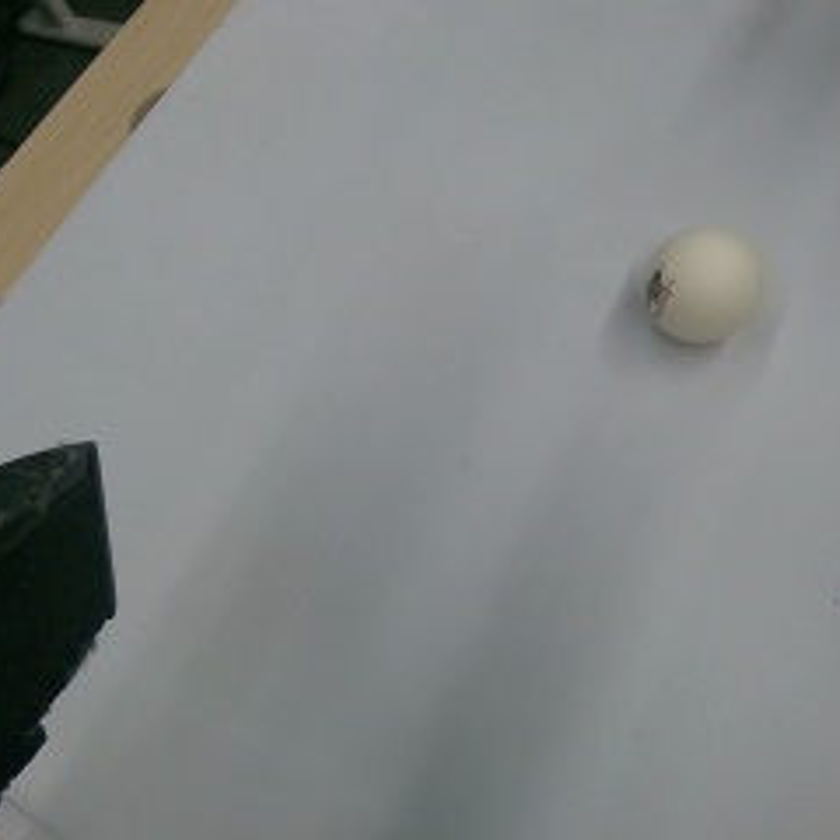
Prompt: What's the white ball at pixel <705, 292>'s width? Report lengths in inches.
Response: Maybe 1.5 in.

